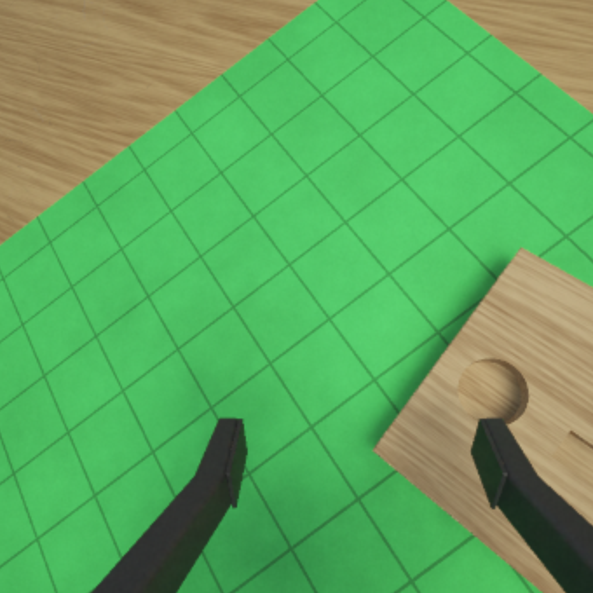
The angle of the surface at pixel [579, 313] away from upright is 90 deg.
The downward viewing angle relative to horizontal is 68 deg.
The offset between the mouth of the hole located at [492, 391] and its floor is 0.5 inches.
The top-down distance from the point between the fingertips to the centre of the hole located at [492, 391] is 1.9 inches.
